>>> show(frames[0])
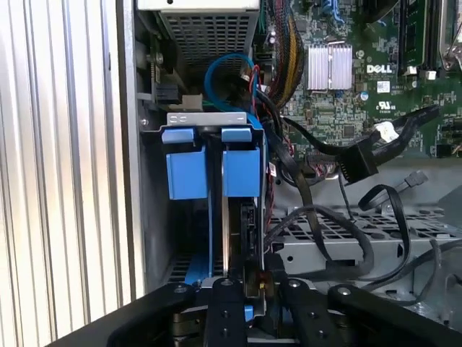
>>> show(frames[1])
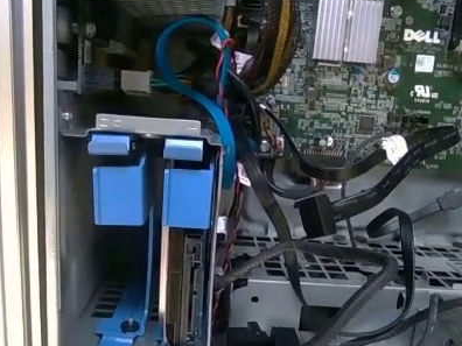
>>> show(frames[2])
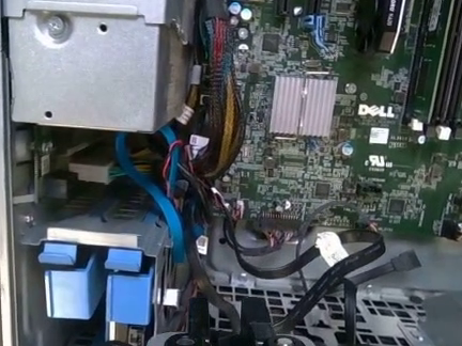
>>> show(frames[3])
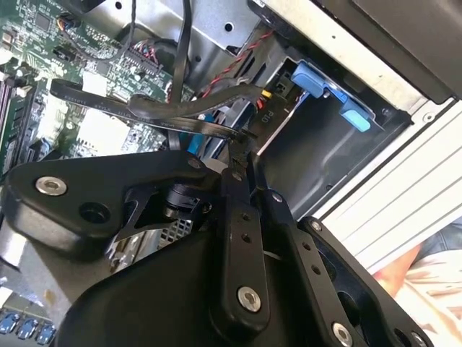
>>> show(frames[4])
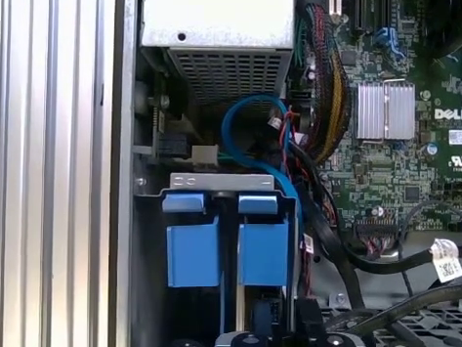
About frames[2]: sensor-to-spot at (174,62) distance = 20.6 cm
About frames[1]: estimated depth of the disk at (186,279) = 21.4 cm
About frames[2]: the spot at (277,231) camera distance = 33.3 cm
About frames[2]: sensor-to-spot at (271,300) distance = 33.8 cm
